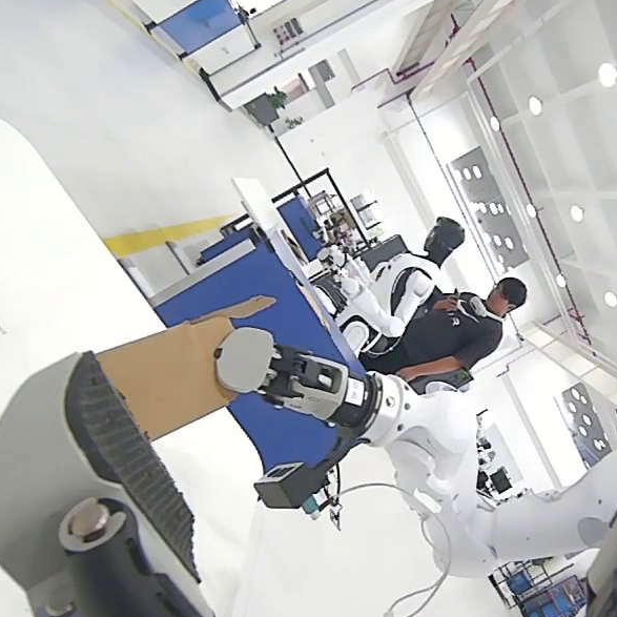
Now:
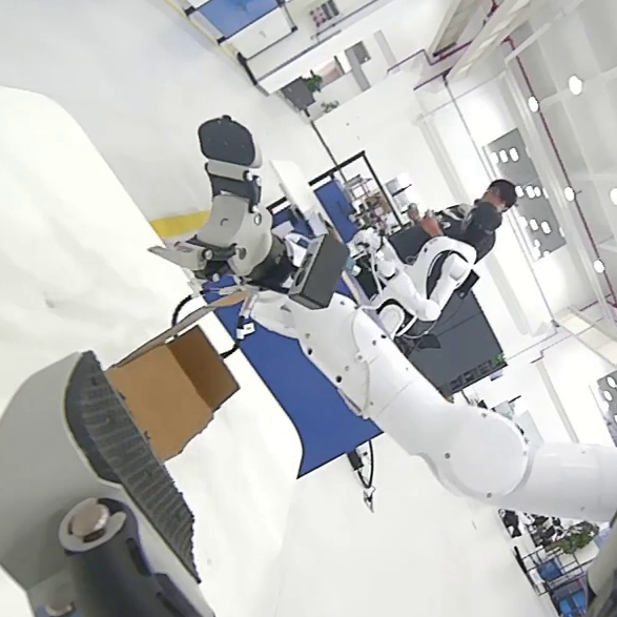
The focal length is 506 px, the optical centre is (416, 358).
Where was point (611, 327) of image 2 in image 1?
[574, 340]
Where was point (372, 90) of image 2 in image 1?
[336, 108]
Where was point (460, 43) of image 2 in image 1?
[423, 63]
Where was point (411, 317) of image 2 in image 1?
[376, 334]
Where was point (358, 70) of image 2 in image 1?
[323, 88]
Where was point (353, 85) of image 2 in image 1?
[317, 102]
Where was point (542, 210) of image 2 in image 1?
[505, 227]
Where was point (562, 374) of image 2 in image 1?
[528, 387]
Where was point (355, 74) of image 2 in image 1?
[320, 91]
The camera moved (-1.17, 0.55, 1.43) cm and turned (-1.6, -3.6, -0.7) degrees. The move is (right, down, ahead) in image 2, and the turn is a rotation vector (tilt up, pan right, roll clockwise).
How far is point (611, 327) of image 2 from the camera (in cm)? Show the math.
In image 1: (574, 340)
Lens distortion: small
Corrected for the turn = (574, 340) rotated by (1.6, 3.6, 0.7) degrees = (610, 327)
Shift in x = 610 - 611 = -1 px, too small to triangulate
Depth ≈ 658.6 cm
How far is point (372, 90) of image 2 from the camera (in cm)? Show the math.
In image 1: (336, 108)
Lens distortion: small
Corrected for the turn = (336, 108) rotated by (1.6, 3.6, 0.7) degrees = (371, 91)
Shift in x = 371 - 372 = -1 px, too small to triangulate
Depth ≈ 609.7 cm
